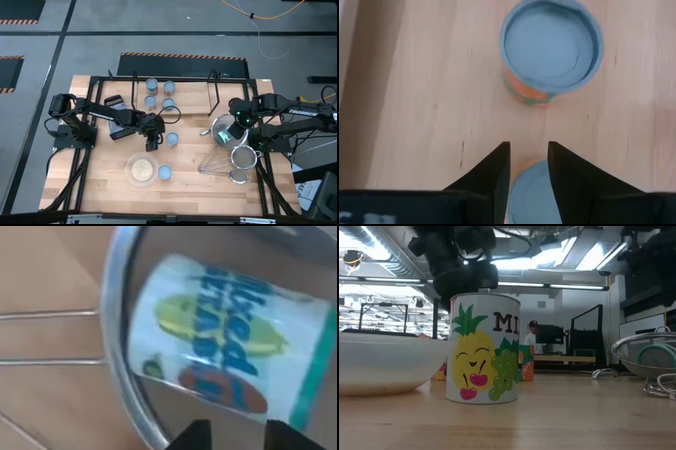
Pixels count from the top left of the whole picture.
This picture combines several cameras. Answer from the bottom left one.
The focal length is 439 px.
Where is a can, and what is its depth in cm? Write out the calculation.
Location: (235, 350)
Edge pixels: (134, 309), (325, 370)
Apparent size = sqrt((325 - 134)^2 + (370 - 309)^2) = 201 px
True size: about 8.0 cm
Distance = focal length * true size / apparent size = 439 * 8.0 / 201 = 17.5 cm
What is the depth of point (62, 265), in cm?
24.6
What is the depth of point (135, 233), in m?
0.210
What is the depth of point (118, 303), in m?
0.218
